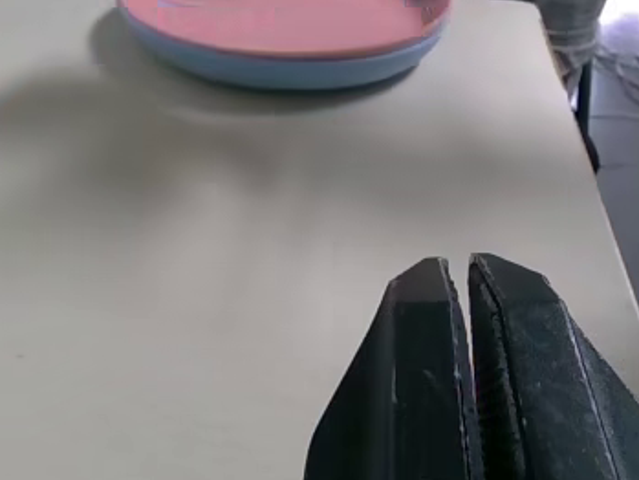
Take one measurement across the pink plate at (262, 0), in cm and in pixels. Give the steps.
Actual size ≈ 19.5 cm
Opposite edges: (119, 0), (449, 0)
Size in pixels = 449 − 119 = 330 px
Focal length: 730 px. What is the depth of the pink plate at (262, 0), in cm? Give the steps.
Distance from the camera = focal length × actual size ÷ size in pixels = 730 × 19.5 ÷ 330 = 43.1 cm
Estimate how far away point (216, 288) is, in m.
0.26
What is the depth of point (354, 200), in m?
0.31
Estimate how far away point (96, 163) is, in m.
0.31
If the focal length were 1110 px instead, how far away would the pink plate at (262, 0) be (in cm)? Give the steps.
Distance from the camera = focal length × actual size ÷ size in pixels = 1110 × 19.5 ÷ 330 = 65.6 cm
